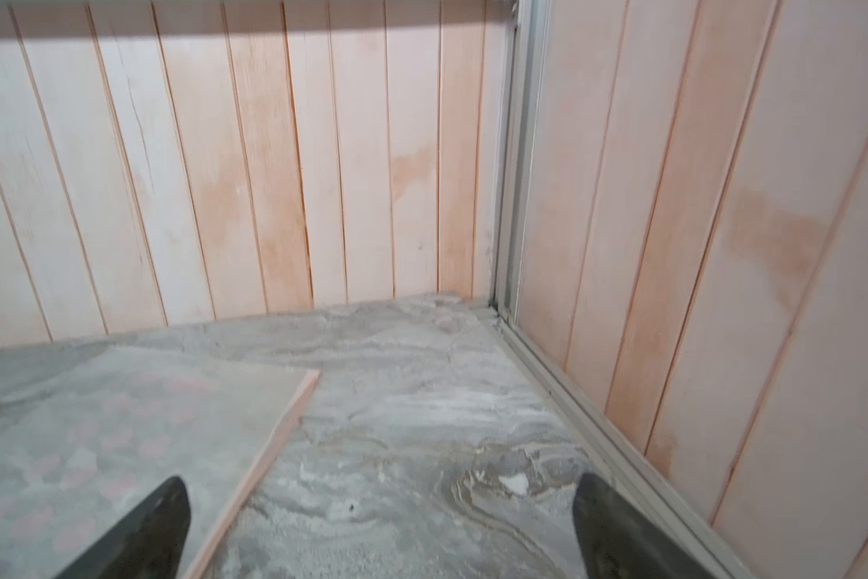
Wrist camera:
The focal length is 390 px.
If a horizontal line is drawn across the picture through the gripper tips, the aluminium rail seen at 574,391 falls above it.
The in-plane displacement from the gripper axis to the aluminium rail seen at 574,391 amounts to 21 cm right and 21 cm down.
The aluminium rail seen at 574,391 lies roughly 40 cm from the fingertips.
